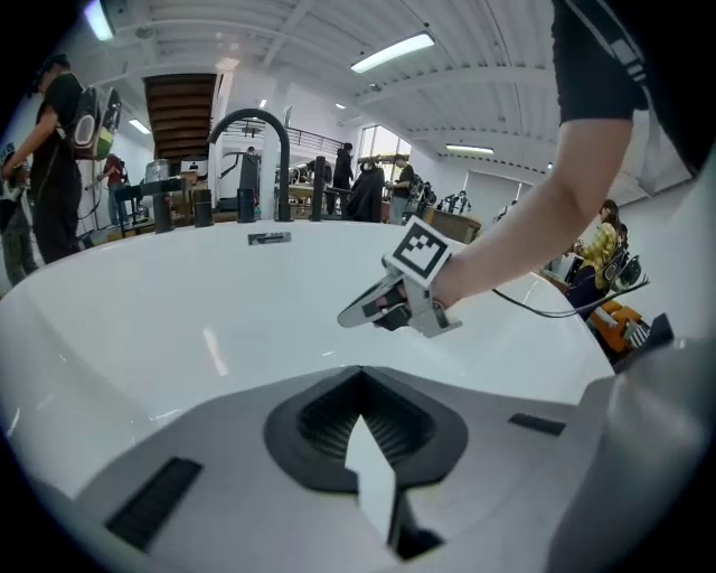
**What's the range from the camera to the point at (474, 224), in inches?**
about 57.9in

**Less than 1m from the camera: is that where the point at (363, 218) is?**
nope

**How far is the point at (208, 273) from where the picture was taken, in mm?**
about 300mm

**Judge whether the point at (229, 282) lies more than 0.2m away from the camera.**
yep

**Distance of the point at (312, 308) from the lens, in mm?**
about 491mm

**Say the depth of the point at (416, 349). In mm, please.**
about 644mm

